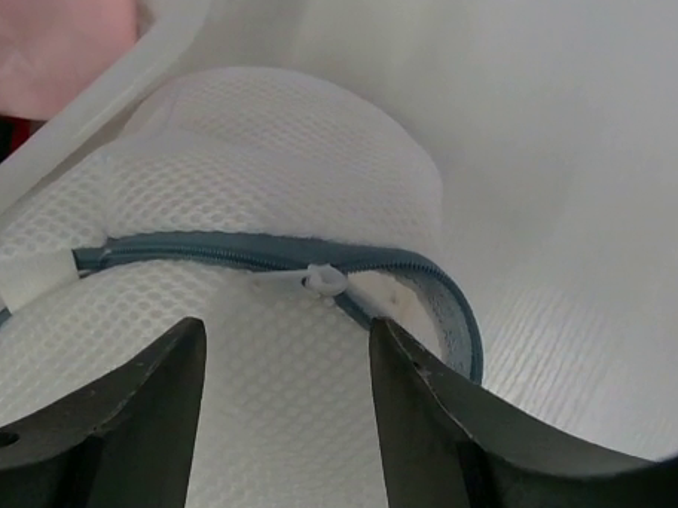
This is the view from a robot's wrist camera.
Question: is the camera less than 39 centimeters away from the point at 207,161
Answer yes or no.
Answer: yes

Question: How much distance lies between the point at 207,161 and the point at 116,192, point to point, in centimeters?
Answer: 2.9 centimeters

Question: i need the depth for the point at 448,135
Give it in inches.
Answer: 11.3 inches

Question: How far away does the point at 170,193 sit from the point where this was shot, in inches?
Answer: 6.6 inches

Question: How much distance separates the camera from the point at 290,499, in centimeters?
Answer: 18.2 centimeters

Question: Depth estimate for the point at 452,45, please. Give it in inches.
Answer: 11.1 inches

